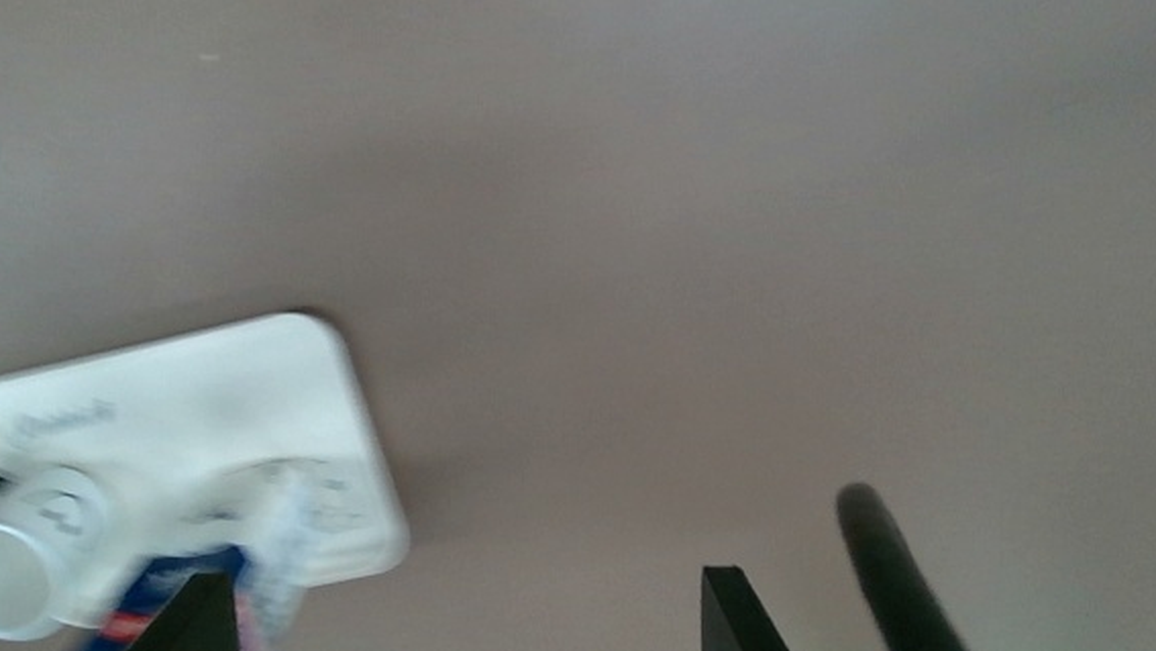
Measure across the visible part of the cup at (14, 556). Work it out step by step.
Actual span ~ 10.6 cm
Edge pixels: (14, 482), (14, 639)
Apparent span = 639 - 482 = 157 px
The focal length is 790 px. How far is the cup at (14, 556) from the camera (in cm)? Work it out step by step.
Distance from the camera = focal length * actual span / apparent span = 790 * 10.6 / 157 = 53.3 cm
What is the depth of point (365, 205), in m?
0.54
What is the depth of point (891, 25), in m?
0.49
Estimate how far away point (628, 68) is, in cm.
50.6
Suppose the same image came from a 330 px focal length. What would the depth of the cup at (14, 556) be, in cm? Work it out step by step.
Distance from the camera = focal length * actual span / apparent span = 330 * 10.6 / 157 = 22.3 cm
